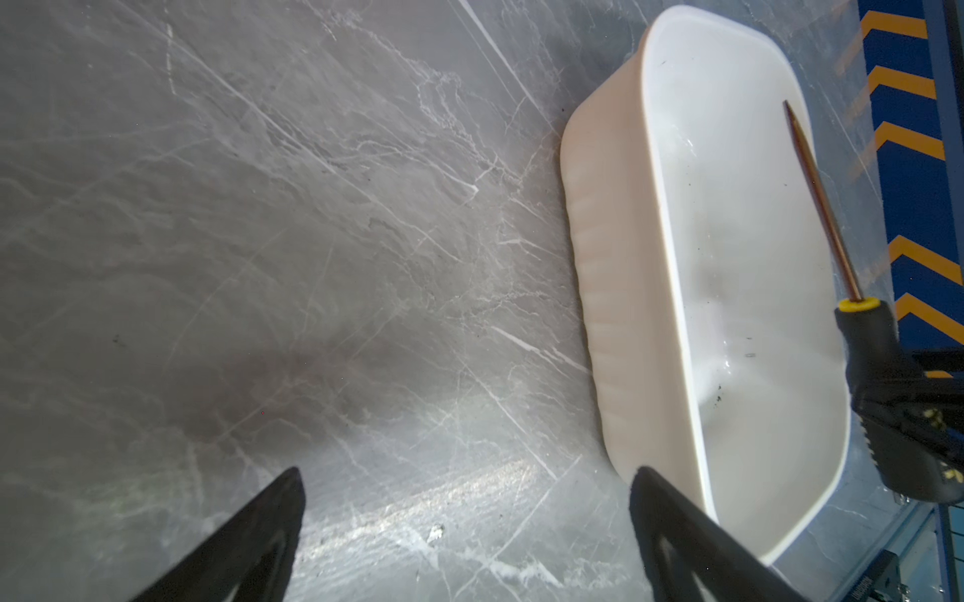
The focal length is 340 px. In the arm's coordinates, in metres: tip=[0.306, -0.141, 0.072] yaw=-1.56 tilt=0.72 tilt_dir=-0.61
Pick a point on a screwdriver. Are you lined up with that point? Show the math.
Screwdriver: pixel (858, 320)
Where the gripper would land, going straight down: (406, 434)
Error right in the image ≈ 0.196 m
Error up in the image ≈ 0.045 m
Image right, in the arm's axes = (cos(yaw), sin(yaw)) = (cos(-1.56), sin(-1.56)) = (0.011, -1.000)
Image up, in the arm's axes = (-sin(yaw), cos(yaw)) = (1.000, 0.011)
Move = error right × image right + error up × image up = 0.196 × (0.011, -1.000) + 0.045 × (1.000, 0.011) = (0.047, -0.196) m
New position = tip + move = (0.306, -0.141) + (0.047, -0.196) = (0.353, -0.337) m
Length of the move = √(0.047² + (-0.196)²) = 0.202 m
Lined up (within 0.02 m)? 0.202 ≥ 0.02, so no
